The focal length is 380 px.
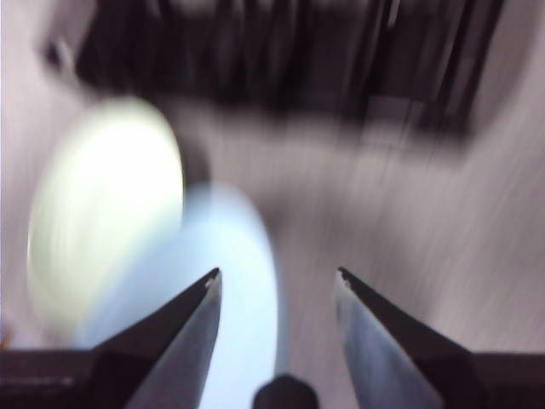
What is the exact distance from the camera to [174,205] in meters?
0.363

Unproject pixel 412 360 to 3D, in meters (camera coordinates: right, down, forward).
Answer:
(0.027, 0.031, 0.077)

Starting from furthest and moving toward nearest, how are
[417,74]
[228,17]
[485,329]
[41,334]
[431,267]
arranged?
[41,334]
[228,17]
[417,74]
[431,267]
[485,329]

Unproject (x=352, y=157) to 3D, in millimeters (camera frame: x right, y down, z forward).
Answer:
(58, -37, 303)

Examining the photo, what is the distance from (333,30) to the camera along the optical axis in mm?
319

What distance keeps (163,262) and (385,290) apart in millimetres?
194

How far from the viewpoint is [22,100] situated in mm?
556

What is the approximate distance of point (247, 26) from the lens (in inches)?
13.75

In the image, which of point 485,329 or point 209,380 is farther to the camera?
point 209,380

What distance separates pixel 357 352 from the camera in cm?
10.7

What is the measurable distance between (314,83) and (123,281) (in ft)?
0.818

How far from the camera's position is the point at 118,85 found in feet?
1.282

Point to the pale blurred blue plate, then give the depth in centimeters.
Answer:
(231, 282), 31.4 centimeters

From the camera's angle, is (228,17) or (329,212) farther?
(228,17)

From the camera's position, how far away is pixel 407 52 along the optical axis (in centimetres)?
29.2

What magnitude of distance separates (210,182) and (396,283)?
7.43 inches

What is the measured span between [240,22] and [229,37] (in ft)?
0.055

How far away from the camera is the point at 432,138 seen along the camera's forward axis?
0.264 metres
